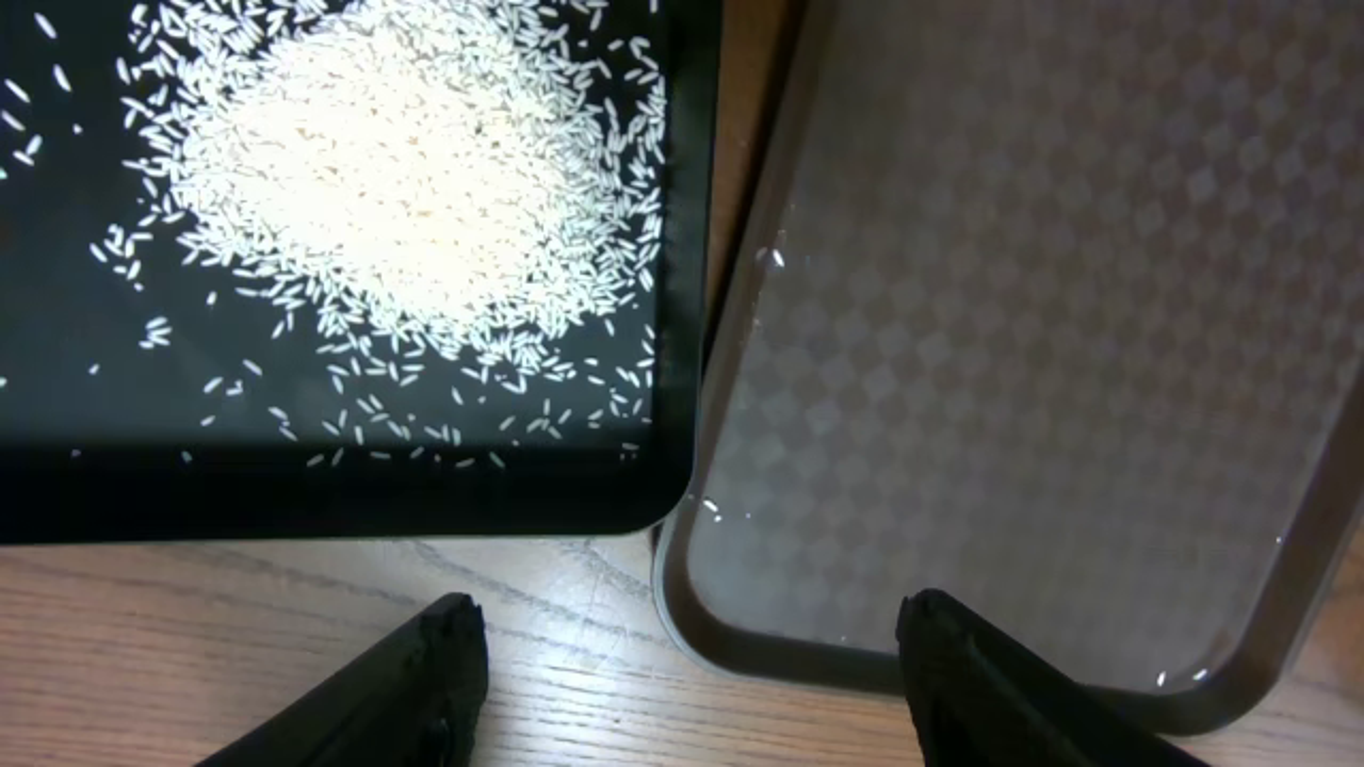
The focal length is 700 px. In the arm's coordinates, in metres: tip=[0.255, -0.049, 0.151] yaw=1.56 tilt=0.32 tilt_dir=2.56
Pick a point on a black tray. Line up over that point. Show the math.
Black tray: at (120, 491)
Going straight down, the gripper lands at: (606, 396)
Offset right in the image ≈ -0.159 m
Offset up in the image ≈ -0.026 m
Image right, in the arm's axes = (cos(yaw), sin(yaw)) = (cos(1.56), sin(1.56)) = (0.011, 1.000)
Image up, in the arm's axes = (-sin(yaw), cos(yaw)) = (-1.000, 0.011)
Move = offset right × image right + offset up × image up = -0.159 × (0.011, 1.000) + (-0.026) × (-1.000, 0.011) = (0.024, -0.159) m
Goal = tip + move = (0.255, -0.049) + (0.024, -0.159) = (0.279, -0.208) m
Distance to move = √(0.024² + (-0.159)²) = 0.161 m
Lined up to begin with (within 0.02 m)? 0.161 ≥ 0.02, so no
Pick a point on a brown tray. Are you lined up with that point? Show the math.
Brown tray: at (1034, 395)
Going straight down, the gripper lands at: (606, 396)
Offset right in the image ≈ 0.170 m
Offset up in the image ≈ -0.004 m
Image right, in the arm's axes = (cos(yaw), sin(yaw)) = (cos(1.56), sin(1.56)) = (0.011, 1.000)
Image up, in the arm's axes = (-sin(yaw), cos(yaw)) = (-1.000, 0.011)
Move = offset right × image right + offset up × image up = 0.170 × (0.011, 1.000) + (-0.004) × (-1.000, 0.011) = (0.006, 0.170) m
Goal = tip + move = (0.255, -0.049) + (0.006, 0.170) = (0.261, 0.121) m
Distance to move = √(0.006² + 0.170²) = 0.170 m
Lined up (within 0.02 m)? 0.170 ≥ 0.02, so no
